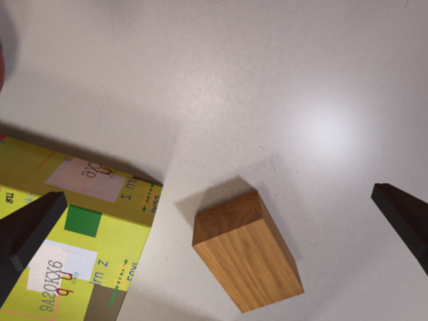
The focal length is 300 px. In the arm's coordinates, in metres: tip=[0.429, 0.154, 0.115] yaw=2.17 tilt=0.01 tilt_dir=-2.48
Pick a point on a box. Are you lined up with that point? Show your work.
Box: at (82, 238)
Going straight down, the gripper lands at: (218, 92)
Error right in the picture ≈ -0.083 m
Error up in the picture ≈ -0.074 m
Picture right, in the arm's axes = (cos(yaw), sin(yaw)) = (cos(2.17), sin(2.17)) = (-0.564, 0.826)
Picture up, in the arm's axes = (-sin(yaw), cos(yaw)) = (-0.826, -0.564)
Move = error right * picture right + error up * picture up = -0.083 * (-0.564, 0.826) + (-0.074) * (-0.826, -0.564) = (0.108, -0.027) m
Target = tip + move = (0.429, 0.154) + (0.108, -0.027) = (0.537, 0.127) m
Distance to move = sqrt(0.108^2 + (-0.027)^2) = 0.111 m
Lined up (within 0.02 m)? 0.111 >= 0.02, so no
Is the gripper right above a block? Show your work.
Block: at (246, 253)
Going straight down, the gripper lands at: (218, 92)
Error right in the picture ≈ 0.017 m
Error up in the picture ≈ -0.106 m
Picture right, in the arm's axes = (cos(yaw), sin(yaw)) = (cos(2.17), sin(2.17)) = (-0.564, 0.826)
Picture up, in the arm's axes = (-sin(yaw), cos(yaw)) = (-0.826, -0.564)
Move = error right * picture right + error up * picture up = 0.017 * (-0.564, 0.826) + (-0.106) * (-0.826, -0.564) = (0.078, 0.074) m
Target = tip + move = (0.429, 0.154) + (0.078, 0.074) = (0.507, 0.228) m
Distance to move = sqrt(0.078^2 + 0.074^2) = 0.108 m
Lined up (within 0.02 m)? 0.108 >= 0.02, so no
